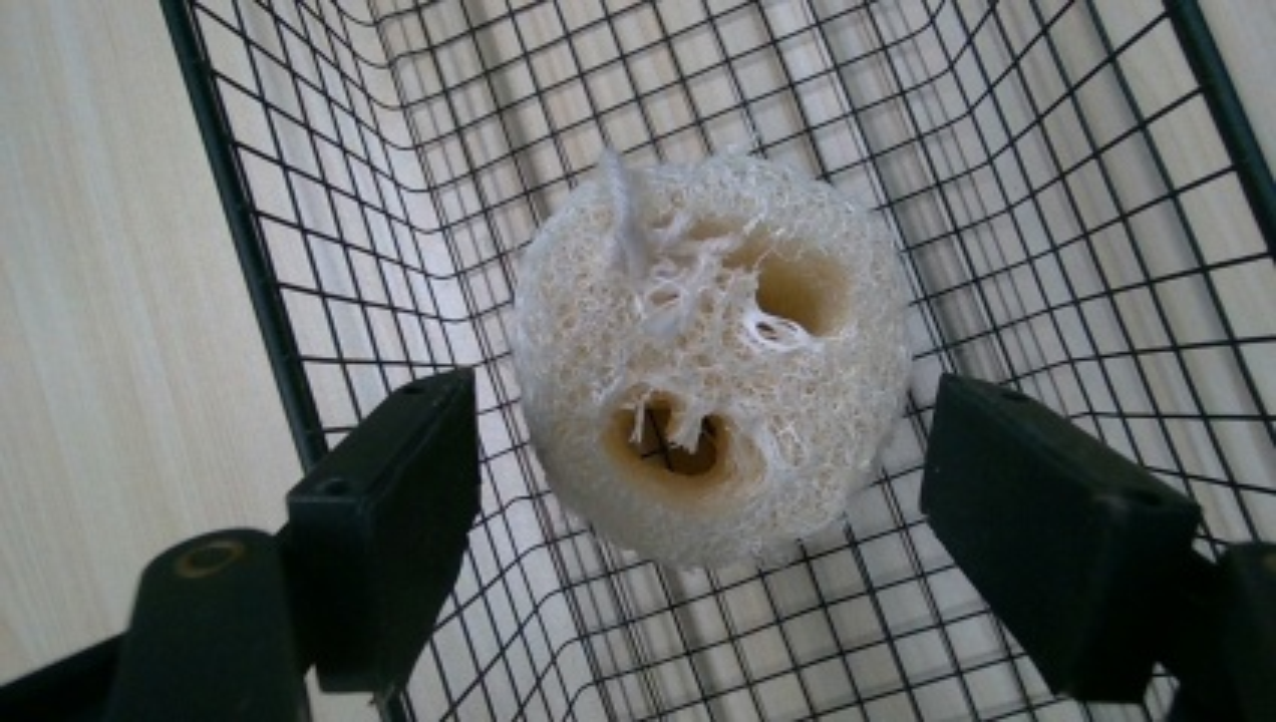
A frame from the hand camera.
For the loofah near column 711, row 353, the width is 6 cm.
